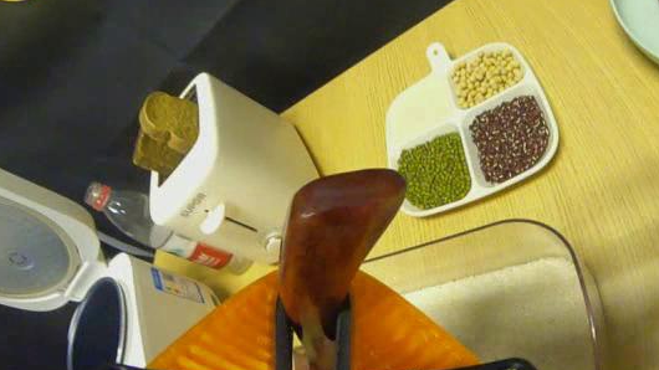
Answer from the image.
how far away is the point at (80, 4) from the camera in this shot 0.468 m
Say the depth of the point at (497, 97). 0.332 m
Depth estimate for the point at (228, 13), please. 0.514 m
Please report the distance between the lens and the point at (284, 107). 0.654 m
